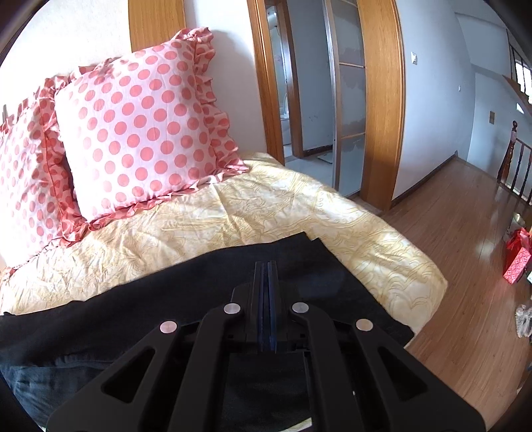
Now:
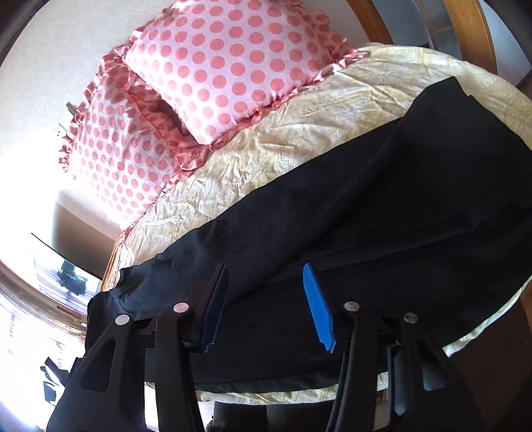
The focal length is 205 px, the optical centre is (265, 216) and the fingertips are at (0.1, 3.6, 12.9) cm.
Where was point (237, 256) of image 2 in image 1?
[80, 348]
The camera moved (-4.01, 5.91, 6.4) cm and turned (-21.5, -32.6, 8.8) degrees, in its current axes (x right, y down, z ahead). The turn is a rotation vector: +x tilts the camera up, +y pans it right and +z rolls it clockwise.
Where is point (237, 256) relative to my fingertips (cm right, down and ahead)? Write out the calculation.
In image 1: (80, 348)
Lens distortion: too large to triangulate
Estimated depth: about 18.7 cm
Right of the camera = (x - centre x) * depth / focal length = (237 - 265) * 18.7 / 205 = -2.6 cm
Down from the camera = (y - centre y) * depth / focal length = (256 - 216) * 18.7 / 205 = 3.6 cm
Offset = (right, down, depth) - fingertips = (-2.6, 3.6, 18.7) - (0.1, 3.6, 12.9) = (-2.7, 0.0, 5.8) cm
If I closed now, would that point be between the fingertips? no
